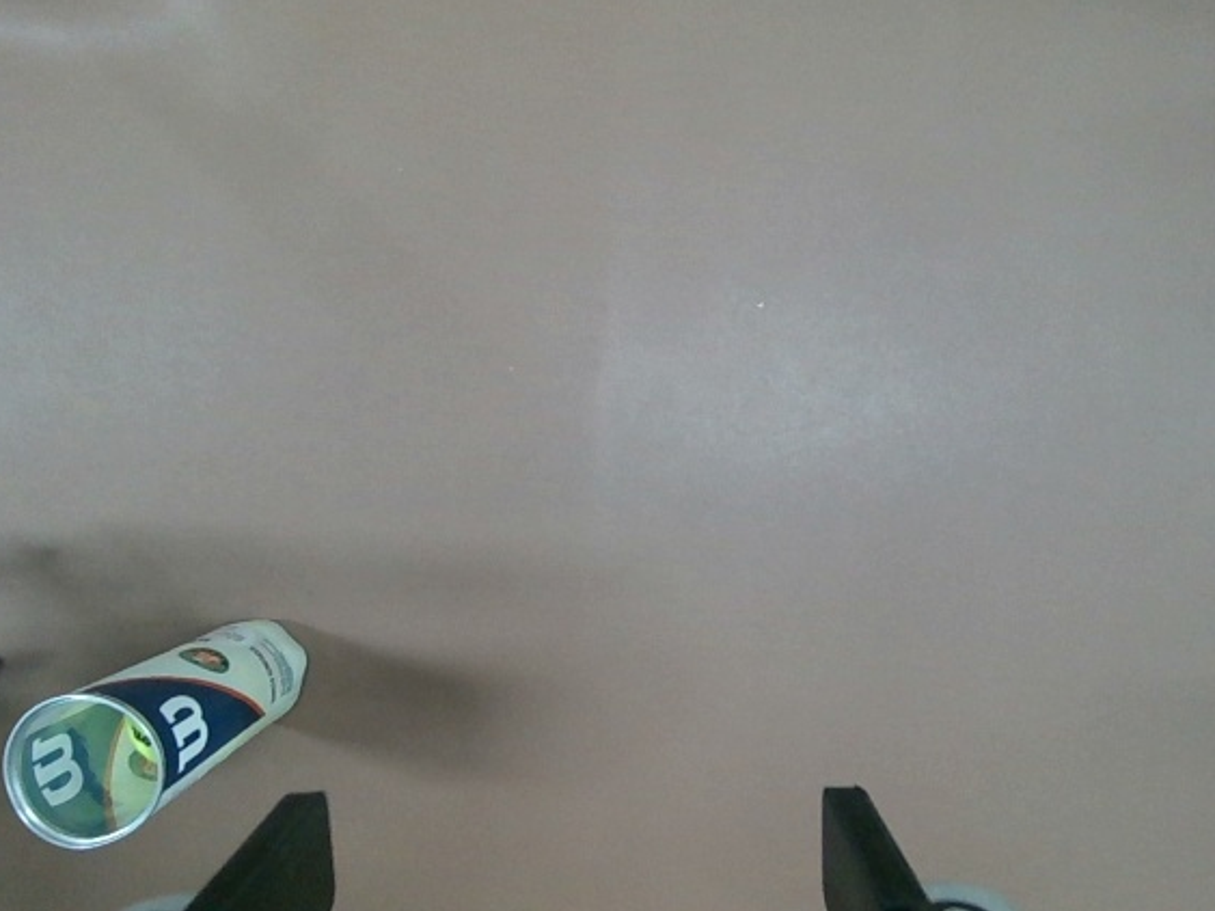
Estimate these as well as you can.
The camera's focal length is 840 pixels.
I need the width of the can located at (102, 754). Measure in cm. 6.8 centimeters
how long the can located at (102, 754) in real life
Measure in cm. 18.2 centimeters
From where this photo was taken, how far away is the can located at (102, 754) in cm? 46.2 centimeters
